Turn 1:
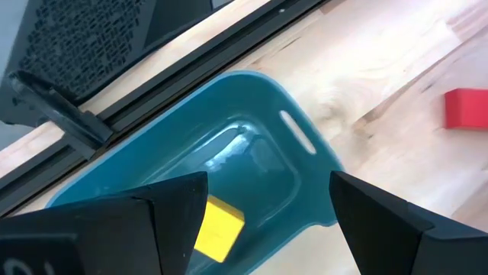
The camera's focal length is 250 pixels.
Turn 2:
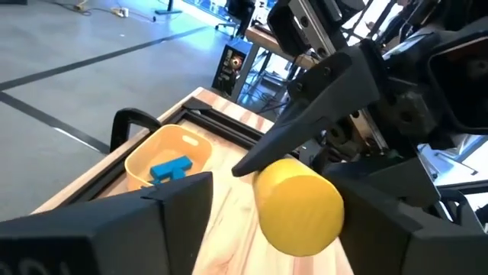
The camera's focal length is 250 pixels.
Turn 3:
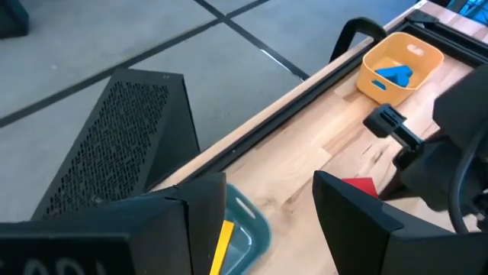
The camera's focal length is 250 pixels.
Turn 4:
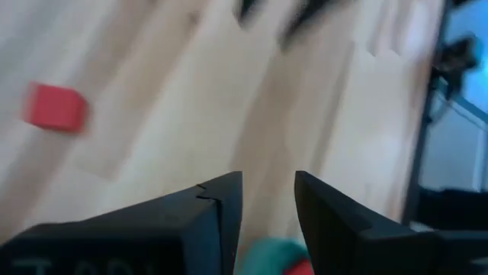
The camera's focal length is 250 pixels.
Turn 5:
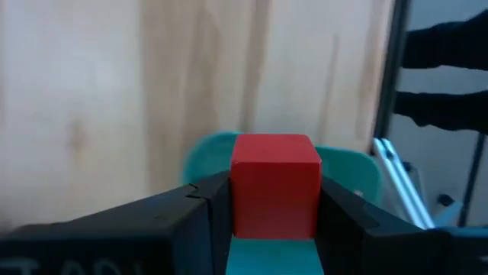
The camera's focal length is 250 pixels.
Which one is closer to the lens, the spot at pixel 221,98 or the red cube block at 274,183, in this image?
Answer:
The red cube block at 274,183
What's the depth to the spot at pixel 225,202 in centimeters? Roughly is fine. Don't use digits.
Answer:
Eight centimetres
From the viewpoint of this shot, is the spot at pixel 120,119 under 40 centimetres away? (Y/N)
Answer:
Y
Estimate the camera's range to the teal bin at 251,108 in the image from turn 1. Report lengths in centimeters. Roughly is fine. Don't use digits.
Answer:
Eighteen centimetres
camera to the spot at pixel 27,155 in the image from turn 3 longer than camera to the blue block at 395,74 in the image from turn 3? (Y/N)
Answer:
Y
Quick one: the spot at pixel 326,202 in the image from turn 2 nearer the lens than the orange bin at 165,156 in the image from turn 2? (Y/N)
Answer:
Y
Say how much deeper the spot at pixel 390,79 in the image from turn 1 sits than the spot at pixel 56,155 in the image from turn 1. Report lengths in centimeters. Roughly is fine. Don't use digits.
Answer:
Three centimetres
